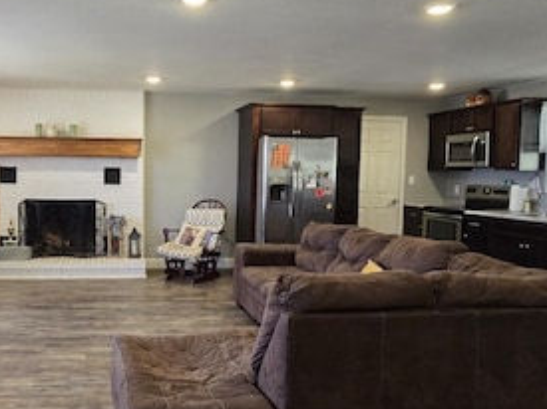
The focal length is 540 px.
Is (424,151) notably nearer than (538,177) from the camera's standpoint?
No

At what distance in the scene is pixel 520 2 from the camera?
3.72m

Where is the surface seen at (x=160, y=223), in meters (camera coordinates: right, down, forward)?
(-1.62, 0.26, 7.29)

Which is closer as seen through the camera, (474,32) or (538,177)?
(474,32)

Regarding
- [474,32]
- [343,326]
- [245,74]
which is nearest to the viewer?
[343,326]

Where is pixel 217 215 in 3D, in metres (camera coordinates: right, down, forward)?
(-0.77, 0.14, 6.87)

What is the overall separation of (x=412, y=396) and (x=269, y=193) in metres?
4.58

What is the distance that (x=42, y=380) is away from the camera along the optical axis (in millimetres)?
3159

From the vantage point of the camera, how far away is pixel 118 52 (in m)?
4.56

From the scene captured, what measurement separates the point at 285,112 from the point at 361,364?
4.95m

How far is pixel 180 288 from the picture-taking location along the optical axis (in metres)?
6.02

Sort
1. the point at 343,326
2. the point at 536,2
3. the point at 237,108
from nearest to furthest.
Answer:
the point at 343,326, the point at 536,2, the point at 237,108

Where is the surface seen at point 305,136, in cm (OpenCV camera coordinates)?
(30, -84, 693)

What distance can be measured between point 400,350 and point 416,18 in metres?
2.51

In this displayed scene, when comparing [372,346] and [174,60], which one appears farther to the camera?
[174,60]

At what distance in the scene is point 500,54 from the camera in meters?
5.29

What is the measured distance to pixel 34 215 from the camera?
660cm

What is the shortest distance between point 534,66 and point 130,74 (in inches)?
157

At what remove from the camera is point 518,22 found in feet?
13.8

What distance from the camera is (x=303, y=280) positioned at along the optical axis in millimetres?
2210

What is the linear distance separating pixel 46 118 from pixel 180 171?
6.30 feet

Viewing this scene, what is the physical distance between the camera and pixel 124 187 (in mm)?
6971

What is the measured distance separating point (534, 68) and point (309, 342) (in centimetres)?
491
